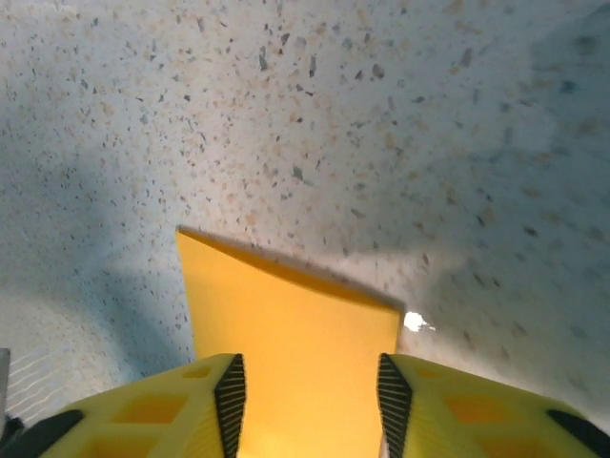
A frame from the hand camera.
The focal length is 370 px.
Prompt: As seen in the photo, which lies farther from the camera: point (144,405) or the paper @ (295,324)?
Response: My answer is the paper @ (295,324).

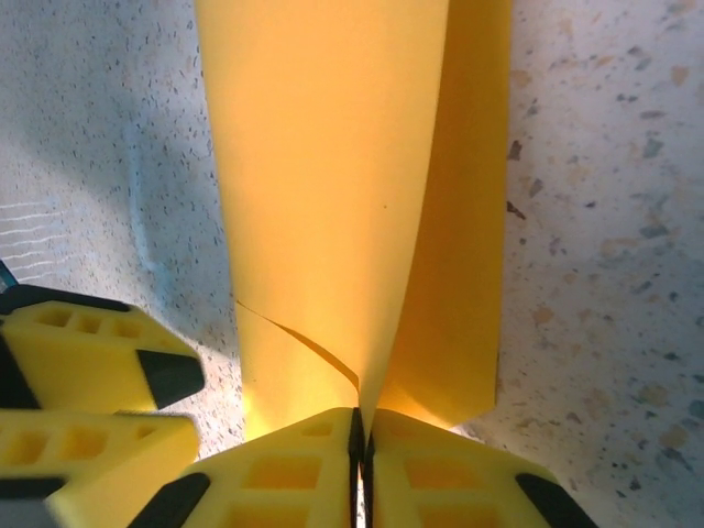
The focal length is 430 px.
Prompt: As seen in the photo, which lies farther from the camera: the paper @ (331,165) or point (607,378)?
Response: My answer is the paper @ (331,165).

